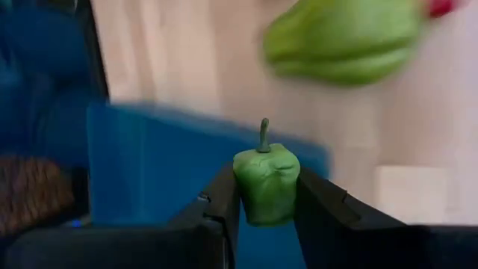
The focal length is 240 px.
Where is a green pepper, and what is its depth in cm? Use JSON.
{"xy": [339, 41], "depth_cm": 14.8}
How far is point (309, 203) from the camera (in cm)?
7.8
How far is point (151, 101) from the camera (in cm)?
32.4
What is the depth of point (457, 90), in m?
0.167
